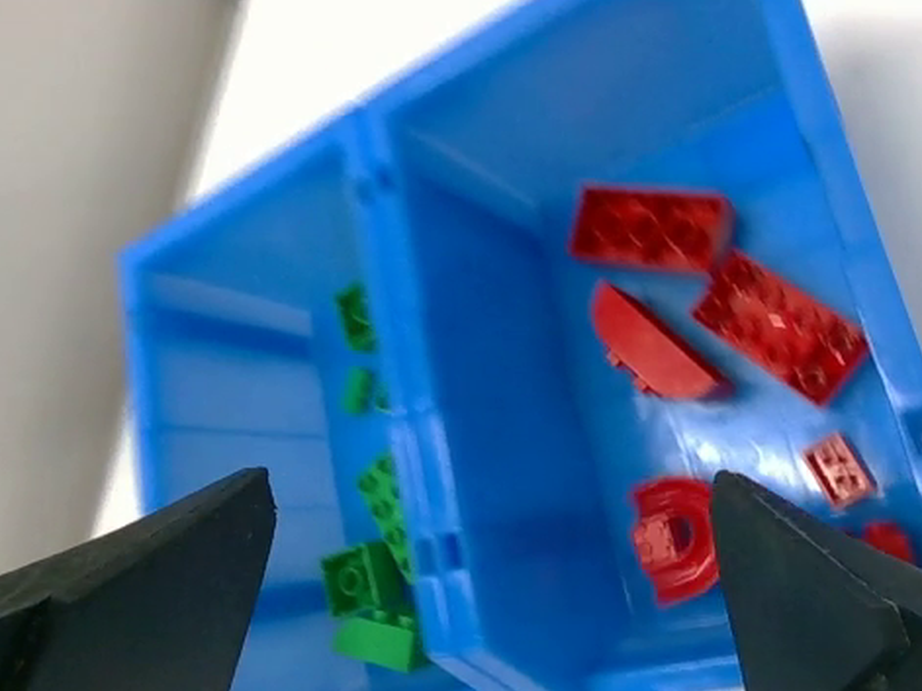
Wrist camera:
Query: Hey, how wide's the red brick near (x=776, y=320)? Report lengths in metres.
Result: 0.031 m
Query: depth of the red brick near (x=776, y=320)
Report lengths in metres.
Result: 0.289 m
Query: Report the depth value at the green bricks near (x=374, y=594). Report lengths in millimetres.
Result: 367 mm
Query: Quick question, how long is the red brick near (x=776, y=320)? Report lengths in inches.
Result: 2.5 in
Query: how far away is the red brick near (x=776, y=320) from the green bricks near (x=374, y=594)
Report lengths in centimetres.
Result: 22.1 cm
